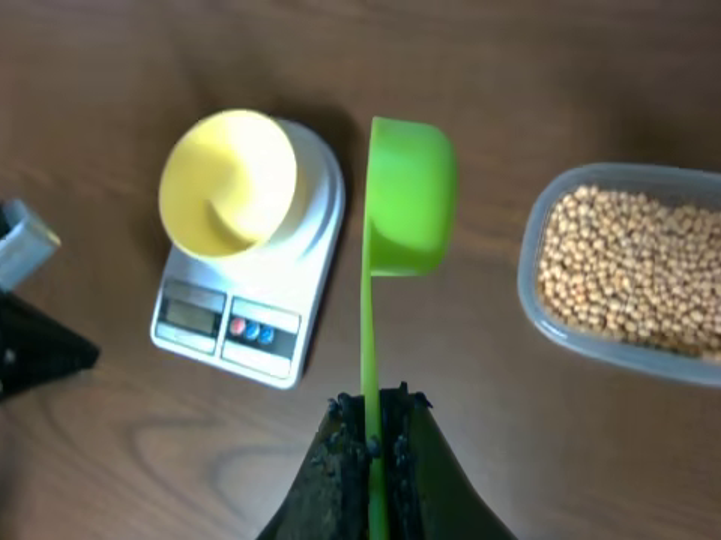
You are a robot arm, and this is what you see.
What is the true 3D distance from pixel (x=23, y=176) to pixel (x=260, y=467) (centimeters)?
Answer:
43.7 centimeters
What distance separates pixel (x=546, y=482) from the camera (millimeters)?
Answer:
344 millimeters
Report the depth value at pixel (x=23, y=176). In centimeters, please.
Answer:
55.8 centimeters
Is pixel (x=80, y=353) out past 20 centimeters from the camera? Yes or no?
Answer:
yes
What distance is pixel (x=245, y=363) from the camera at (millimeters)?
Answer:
413 millimeters
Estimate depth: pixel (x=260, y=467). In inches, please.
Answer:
16.1 inches
